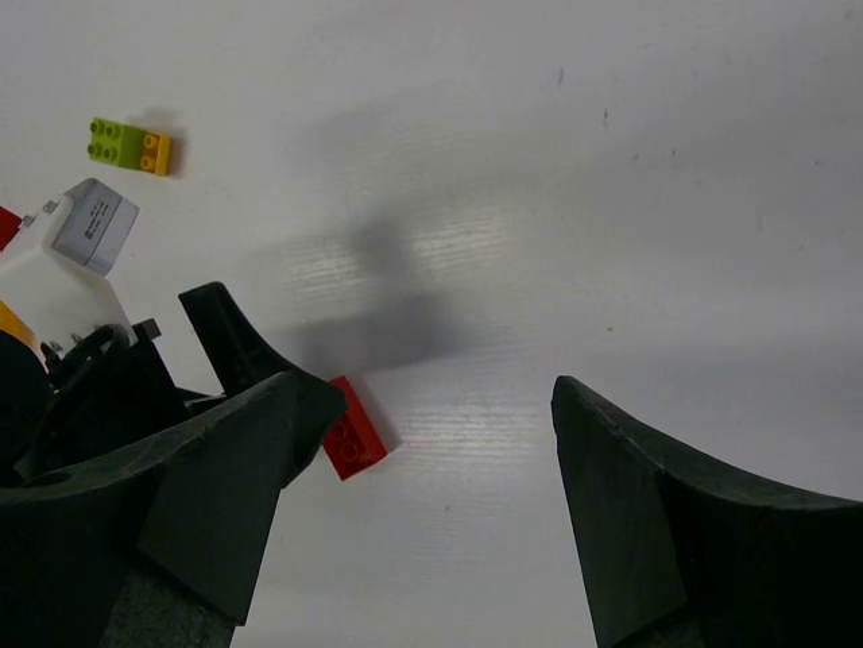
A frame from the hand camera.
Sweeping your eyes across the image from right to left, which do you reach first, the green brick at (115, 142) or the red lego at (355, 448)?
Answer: The red lego.
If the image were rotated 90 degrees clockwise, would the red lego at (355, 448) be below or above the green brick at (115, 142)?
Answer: Below.
